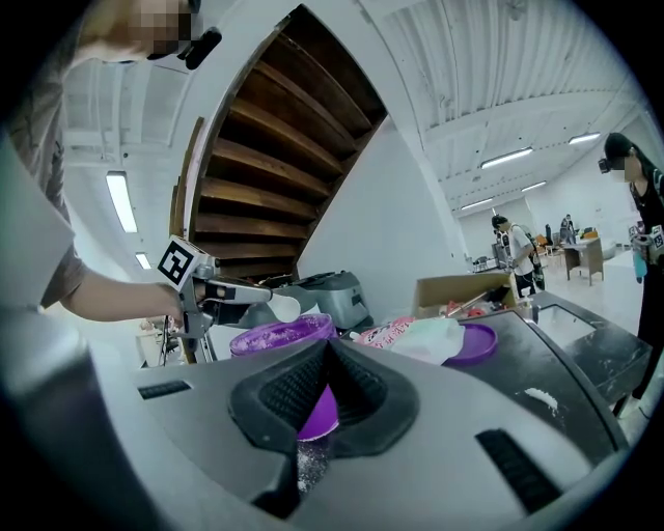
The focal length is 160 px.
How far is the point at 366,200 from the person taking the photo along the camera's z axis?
1.470 m

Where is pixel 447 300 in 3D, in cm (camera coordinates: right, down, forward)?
(67.8, 22.6, 79.0)

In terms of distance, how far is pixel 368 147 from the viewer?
1.382 m

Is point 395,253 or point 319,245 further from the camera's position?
point 319,245

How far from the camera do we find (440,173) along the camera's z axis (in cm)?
270.5

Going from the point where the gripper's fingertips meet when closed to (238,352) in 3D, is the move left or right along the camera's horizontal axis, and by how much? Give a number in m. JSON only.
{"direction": "left", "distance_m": 0.118}

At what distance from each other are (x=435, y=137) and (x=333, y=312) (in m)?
2.538

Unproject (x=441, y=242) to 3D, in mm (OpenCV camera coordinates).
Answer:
(934, -171, 1185)

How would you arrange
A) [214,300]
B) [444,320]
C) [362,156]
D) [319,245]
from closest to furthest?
[214,300] → [444,320] → [362,156] → [319,245]

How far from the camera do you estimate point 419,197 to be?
1236 millimetres

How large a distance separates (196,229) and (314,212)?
1197mm

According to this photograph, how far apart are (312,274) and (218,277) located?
66.35 inches

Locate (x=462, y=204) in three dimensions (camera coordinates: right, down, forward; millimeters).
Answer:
(4021, -1781, 3891)

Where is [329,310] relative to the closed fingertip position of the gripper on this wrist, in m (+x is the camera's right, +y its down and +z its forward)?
(-0.018, 0.305, 1.016)

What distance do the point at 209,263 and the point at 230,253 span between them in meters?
1.330

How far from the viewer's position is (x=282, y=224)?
1.603 meters

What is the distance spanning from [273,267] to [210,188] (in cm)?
120.9

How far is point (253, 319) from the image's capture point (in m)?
0.490

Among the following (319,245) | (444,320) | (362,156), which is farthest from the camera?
(319,245)

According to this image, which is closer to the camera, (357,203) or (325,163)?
(325,163)

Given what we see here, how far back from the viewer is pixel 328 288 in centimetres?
113.2

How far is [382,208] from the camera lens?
4.603 feet

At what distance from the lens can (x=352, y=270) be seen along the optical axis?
1.616 metres

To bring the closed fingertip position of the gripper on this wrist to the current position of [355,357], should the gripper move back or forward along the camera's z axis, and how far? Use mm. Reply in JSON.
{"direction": "back", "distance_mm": 28}

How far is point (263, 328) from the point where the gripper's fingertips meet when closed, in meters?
0.236

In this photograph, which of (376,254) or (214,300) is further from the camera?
(376,254)

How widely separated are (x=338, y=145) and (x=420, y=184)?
853 mm
